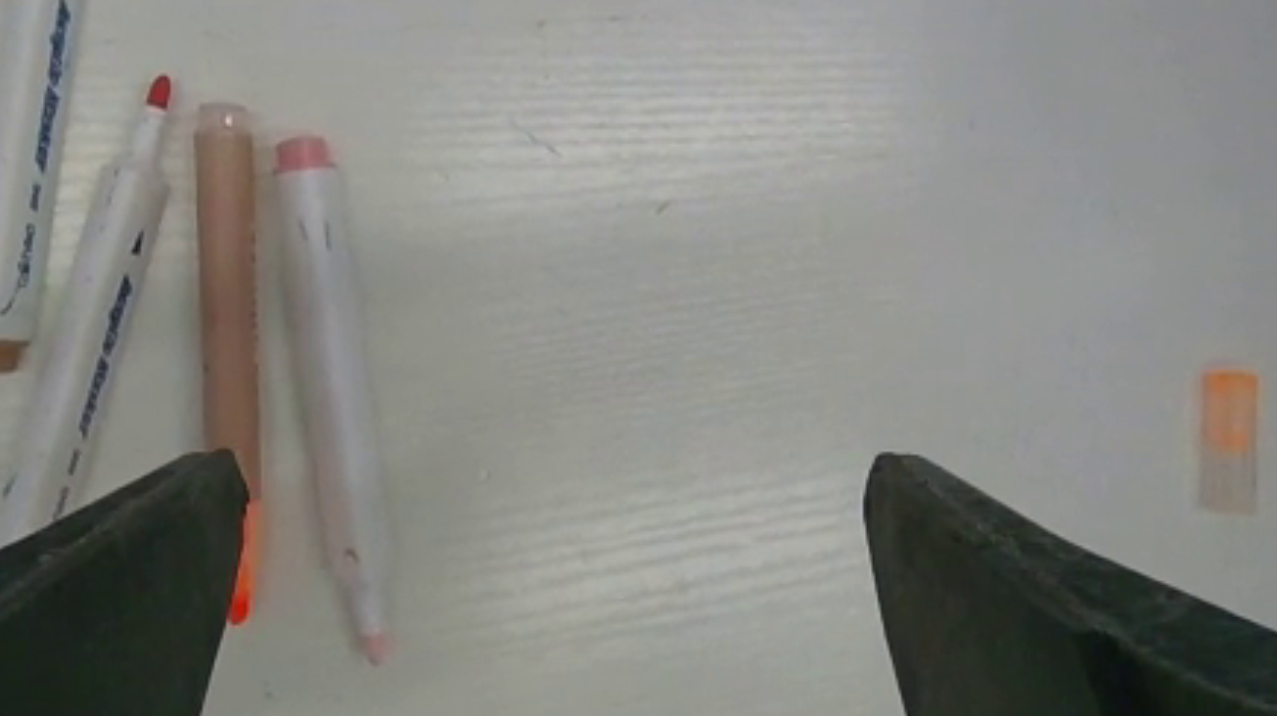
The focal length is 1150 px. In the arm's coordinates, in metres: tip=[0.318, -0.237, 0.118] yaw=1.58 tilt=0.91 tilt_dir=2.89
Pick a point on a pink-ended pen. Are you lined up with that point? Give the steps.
Pink-ended pen: at (312, 201)
Spot straight below the gripper: (422, 415)
Gap right in the picture ≈ -0.024 m
Gap up in the picture ≈ 0.045 m
Picture right, in the arm's axes = (cos(yaw), sin(yaw)) = (cos(1.58), sin(1.58)) = (-0.009, 1.000)
Picture up, in the arm's axes = (-sin(yaw), cos(yaw)) = (-1.000, -0.009)
Move = gap right × picture right + gap up × picture up = -0.024 × (-0.009, 1.000) + 0.045 × (-1.000, -0.009) = (-0.045, -0.024) m
Goal = tip + move = (0.318, -0.237) + (-0.045, -0.024) = (0.273, -0.261) m
Distance to move = √((-0.045)² + (-0.024)²) = 0.051 m
Lined up (within 0.02 m)? 0.051 ≥ 0.02, so no
